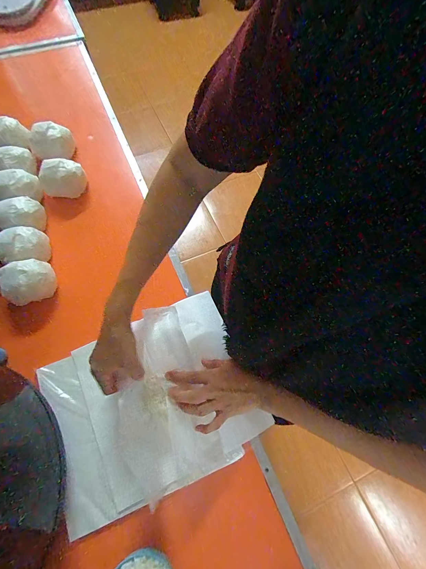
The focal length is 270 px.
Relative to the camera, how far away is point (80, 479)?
0.395 metres

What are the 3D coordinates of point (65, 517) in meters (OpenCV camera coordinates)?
(-0.210, 0.331, 0.374)

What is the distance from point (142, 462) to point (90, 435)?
0.092 meters

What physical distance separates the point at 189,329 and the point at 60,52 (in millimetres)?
912

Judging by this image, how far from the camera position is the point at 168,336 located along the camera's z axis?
44.8cm

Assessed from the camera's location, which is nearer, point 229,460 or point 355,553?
point 229,460

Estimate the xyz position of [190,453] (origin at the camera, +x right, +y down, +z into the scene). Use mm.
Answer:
(-35, 254, 403)

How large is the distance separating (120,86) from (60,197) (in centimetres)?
26.3

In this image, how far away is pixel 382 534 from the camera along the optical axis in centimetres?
107.5

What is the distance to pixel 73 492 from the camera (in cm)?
38.8

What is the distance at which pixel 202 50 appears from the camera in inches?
22.74

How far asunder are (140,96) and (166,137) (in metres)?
0.140

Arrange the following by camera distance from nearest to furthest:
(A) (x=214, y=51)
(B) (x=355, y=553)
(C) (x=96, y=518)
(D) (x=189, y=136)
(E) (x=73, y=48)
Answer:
1. (D) (x=189, y=136)
2. (C) (x=96, y=518)
3. (A) (x=214, y=51)
4. (E) (x=73, y=48)
5. (B) (x=355, y=553)

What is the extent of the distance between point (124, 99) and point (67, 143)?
0.528 feet

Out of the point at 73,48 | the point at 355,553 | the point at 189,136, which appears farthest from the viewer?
the point at 355,553

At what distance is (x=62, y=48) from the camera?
77.4 cm

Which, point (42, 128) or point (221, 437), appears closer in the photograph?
point (221, 437)

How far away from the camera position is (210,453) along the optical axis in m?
0.404

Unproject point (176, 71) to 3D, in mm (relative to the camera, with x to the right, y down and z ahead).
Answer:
(-81, -463, 587)

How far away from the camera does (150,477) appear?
0.397 metres

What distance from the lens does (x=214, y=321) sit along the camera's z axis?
495 mm

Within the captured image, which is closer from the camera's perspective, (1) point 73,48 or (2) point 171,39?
(2) point 171,39

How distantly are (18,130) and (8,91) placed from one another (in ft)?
1.728
